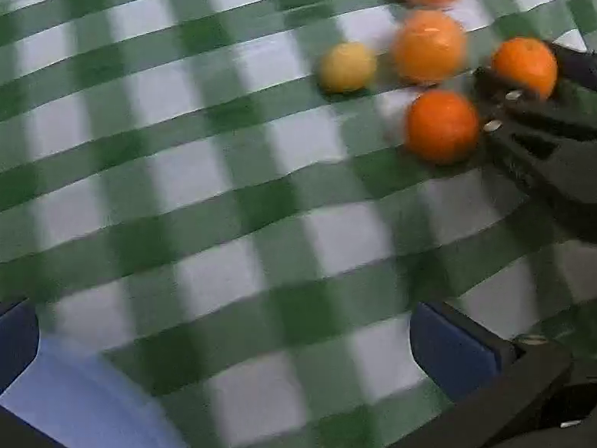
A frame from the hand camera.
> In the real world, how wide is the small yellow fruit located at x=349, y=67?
About 0.030 meters across.
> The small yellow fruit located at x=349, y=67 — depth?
0.288 meters from the camera.
